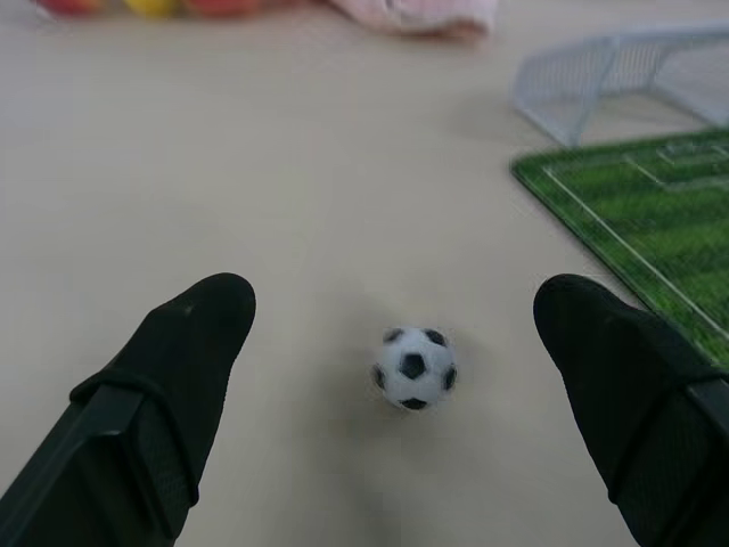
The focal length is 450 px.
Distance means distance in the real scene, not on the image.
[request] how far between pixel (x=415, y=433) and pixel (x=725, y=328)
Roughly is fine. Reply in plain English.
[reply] Around 4 in.
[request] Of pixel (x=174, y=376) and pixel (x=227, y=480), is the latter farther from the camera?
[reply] Yes.
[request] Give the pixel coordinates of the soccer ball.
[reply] (x=412, y=368)
